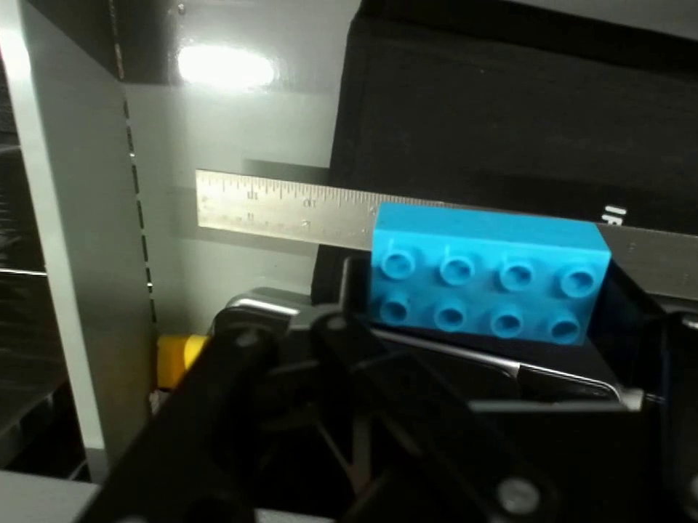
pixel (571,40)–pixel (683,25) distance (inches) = 1.5
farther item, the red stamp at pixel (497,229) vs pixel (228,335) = Not found.
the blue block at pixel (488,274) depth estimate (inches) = 5.7
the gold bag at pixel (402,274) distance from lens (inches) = No gold bag in this image.
